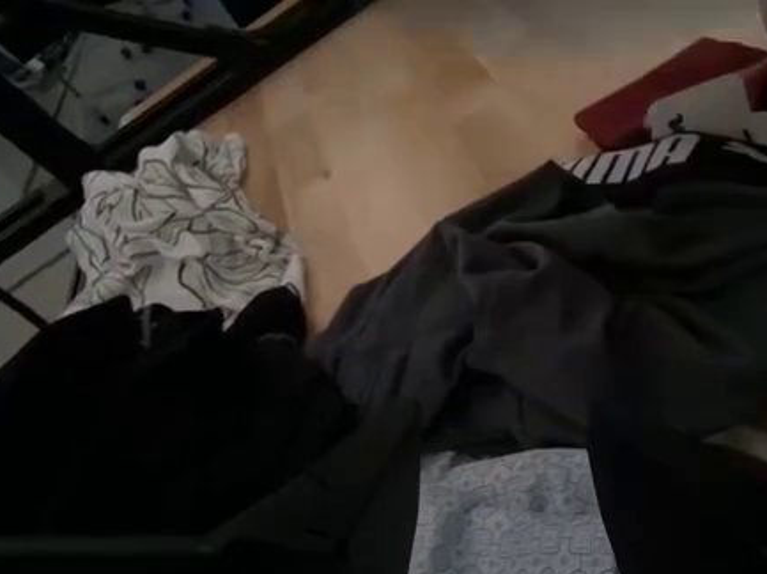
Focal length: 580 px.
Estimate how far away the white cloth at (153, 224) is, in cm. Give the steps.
Real span: about 13.0 cm
Edge pixels: (75, 223), (275, 228)
Span in the image = sqrt((275 - 75)^2 + (228 - 223)^2) = 200 px
Depth = focal length * real span / span in the image = 580 * 13.0 / 200 = 37.7 cm
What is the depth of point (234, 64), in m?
0.571
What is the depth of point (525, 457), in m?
0.180
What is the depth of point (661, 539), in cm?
7.6
